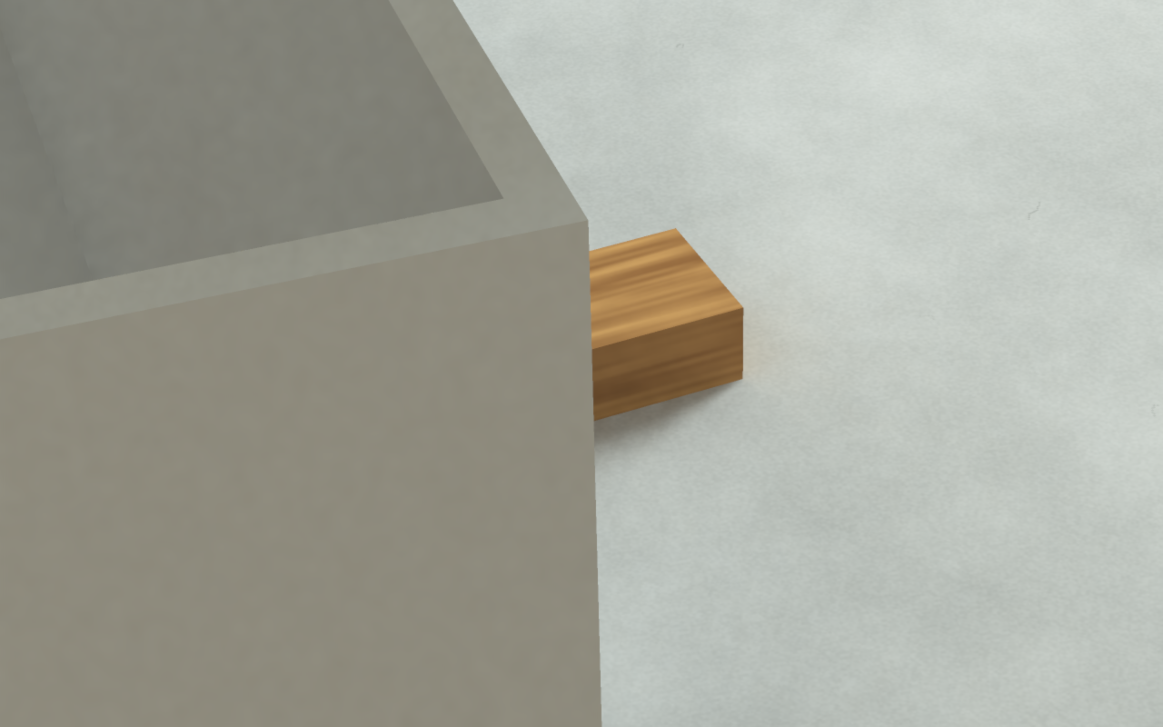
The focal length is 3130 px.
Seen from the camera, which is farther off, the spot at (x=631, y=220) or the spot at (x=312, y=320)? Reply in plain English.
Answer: Looks like the spot at (x=631, y=220).
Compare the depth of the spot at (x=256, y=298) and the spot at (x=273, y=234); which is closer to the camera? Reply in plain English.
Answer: The spot at (x=256, y=298), by the look of it.
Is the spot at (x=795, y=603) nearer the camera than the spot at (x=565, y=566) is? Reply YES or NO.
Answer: NO
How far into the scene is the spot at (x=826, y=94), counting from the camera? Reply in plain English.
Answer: Looks like 0.562 m.
